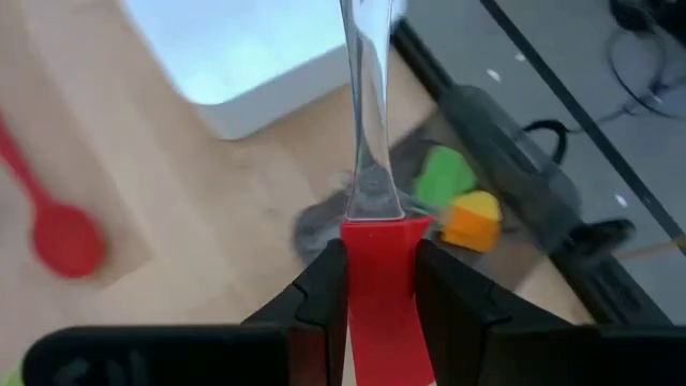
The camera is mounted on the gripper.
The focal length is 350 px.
From the camera's view, a person staring at the green utensil seen at [446, 180] hears 'look at the red-handled utensil seen at [65, 234]'. Which way do they turn, left or right?
Answer: left
If you cropped inward from the left edge of this photo, which would be cut off first, the red-handled utensil seen at [65, 234] or the green utensil seen at [446, 180]?
Answer: the red-handled utensil
